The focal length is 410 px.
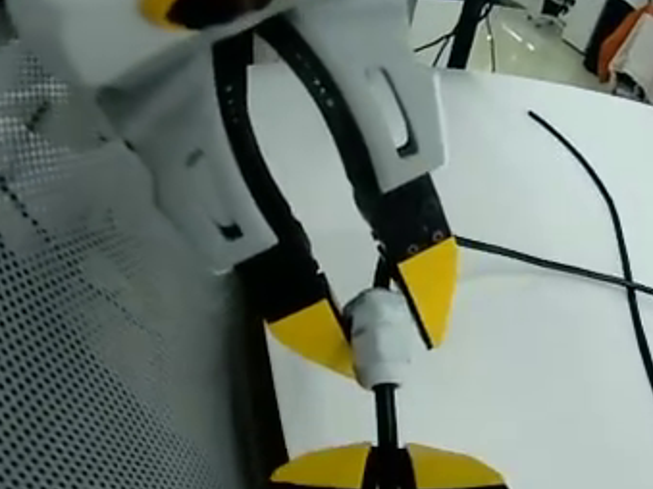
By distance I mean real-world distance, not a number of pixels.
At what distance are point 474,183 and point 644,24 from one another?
9.485 feet

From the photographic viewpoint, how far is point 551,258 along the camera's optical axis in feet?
1.042

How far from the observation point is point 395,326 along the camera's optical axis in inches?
4.81

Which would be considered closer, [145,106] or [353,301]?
[145,106]

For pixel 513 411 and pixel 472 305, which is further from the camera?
pixel 472 305

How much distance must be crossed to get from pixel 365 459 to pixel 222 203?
3.05 inches

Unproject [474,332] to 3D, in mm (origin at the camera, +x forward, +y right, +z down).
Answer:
(266, 103, 61)

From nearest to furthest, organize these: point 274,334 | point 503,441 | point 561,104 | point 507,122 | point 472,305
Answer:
point 274,334, point 503,441, point 472,305, point 507,122, point 561,104

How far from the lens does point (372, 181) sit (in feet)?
0.376

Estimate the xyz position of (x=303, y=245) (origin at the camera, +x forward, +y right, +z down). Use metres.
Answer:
(0.119, -0.007, 0.000)

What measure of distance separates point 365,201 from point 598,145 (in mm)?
527

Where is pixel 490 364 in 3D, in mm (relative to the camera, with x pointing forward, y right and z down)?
(249, 108, 81)

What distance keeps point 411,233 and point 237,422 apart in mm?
170

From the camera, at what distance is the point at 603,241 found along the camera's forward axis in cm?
33.9

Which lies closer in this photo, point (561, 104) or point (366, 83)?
point (366, 83)

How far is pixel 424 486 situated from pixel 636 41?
3175mm

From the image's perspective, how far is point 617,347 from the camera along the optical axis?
25.9 cm

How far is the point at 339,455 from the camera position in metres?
0.096

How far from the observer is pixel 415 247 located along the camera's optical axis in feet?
0.399

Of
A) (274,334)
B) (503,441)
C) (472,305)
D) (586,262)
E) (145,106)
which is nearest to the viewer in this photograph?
(145,106)

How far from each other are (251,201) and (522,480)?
0.223 metres

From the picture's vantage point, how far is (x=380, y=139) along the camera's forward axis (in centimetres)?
10.9

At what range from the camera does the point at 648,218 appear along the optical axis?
0.377 m
